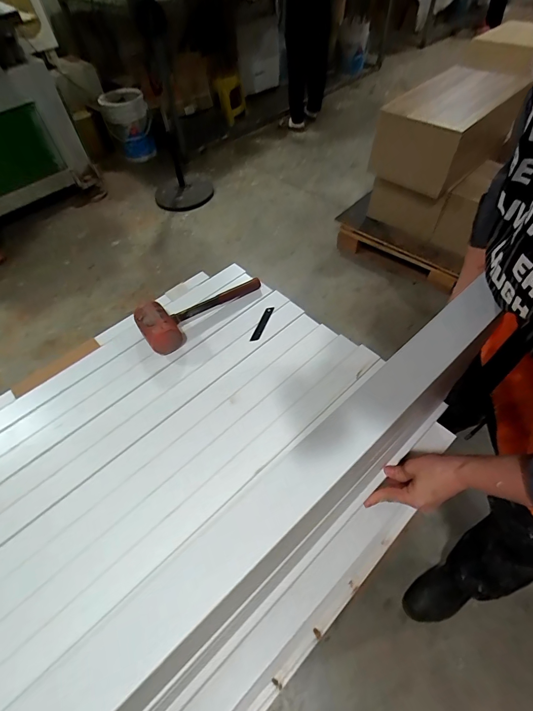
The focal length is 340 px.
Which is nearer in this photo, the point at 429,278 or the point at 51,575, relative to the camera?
the point at 51,575

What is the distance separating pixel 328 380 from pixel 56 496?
491 millimetres

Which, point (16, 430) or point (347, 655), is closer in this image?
point (16, 430)

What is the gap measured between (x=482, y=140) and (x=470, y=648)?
1.623m

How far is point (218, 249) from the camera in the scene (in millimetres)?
1869

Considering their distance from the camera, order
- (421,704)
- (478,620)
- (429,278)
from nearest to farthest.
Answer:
(421,704) < (478,620) < (429,278)

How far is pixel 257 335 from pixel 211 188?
6.169 feet

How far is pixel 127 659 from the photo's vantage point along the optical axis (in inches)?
9.04

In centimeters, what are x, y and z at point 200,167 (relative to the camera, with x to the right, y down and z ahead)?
(-45.8, -130.0, 238.3)

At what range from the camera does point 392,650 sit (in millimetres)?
878

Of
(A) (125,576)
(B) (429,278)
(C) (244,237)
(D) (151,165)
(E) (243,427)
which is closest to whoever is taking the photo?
(A) (125,576)

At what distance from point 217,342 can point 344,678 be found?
2.937ft

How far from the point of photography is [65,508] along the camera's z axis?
533 mm

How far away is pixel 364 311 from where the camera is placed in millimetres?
1586

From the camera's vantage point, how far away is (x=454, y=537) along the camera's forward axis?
3.253 ft

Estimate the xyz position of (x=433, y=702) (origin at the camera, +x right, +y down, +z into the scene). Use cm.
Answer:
(39.5, 81.6, 81.1)

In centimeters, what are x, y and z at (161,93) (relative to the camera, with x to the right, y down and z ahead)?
(-60.7, -151.0, 198.6)

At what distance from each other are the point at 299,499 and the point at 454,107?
1591 mm

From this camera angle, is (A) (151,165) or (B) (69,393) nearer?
(B) (69,393)

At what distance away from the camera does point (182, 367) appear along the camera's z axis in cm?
67.6

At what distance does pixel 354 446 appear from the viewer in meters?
0.308

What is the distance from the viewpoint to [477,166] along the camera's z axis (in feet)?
4.692

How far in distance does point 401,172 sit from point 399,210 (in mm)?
154
